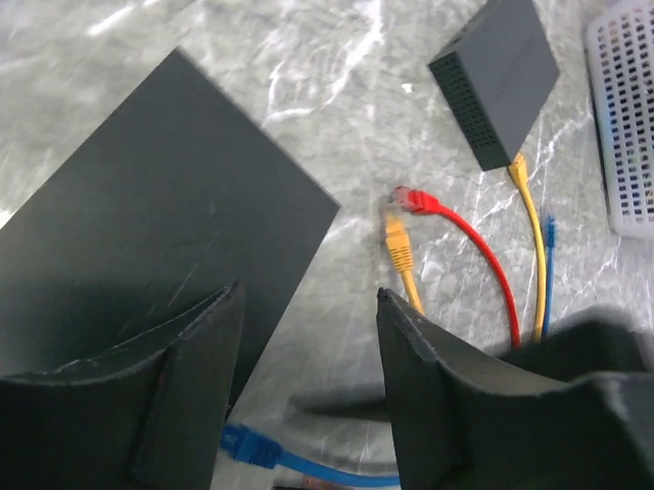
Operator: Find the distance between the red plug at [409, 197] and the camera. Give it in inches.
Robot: 10.3 in, roughly.
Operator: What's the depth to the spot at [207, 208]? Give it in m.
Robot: Maybe 0.156 m.
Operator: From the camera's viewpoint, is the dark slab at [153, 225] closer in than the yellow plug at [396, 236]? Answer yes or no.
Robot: yes
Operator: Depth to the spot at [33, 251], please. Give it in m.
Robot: I'd say 0.120 m.
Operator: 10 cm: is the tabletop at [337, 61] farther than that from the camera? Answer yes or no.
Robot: yes
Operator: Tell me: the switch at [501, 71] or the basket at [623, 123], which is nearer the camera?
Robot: The switch sits closer.
